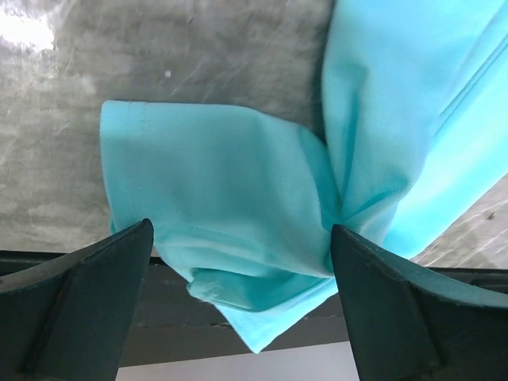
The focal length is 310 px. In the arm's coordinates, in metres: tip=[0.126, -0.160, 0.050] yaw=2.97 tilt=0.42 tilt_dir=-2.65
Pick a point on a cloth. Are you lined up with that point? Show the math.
Cloth: at (242, 194)
Spot straight below the gripper: (229, 205)
Gap right in the image ~ 0.007 m
Gap up in the image ~ 0.004 m
Image right, in the arm's axes = (cos(yaw), sin(yaw)) = (cos(2.97), sin(2.97)) = (-0.985, 0.171)
Image up, in the arm's axes = (-sin(yaw), cos(yaw)) = (-0.171, -0.985)
Move = gap right * image right + gap up * image up = 0.007 * (-0.985, 0.171) + 0.004 * (-0.171, -0.985) = (-0.008, -0.003) m
New position = tip + move = (0.126, -0.160) + (-0.008, -0.003) = (0.118, -0.163) m
Distance to move = sqrt((-0.008)**2 + (-0.003)**2) = 0.009 m
Lined up (within 0.02 m)? 0.009 < 0.02, so yes
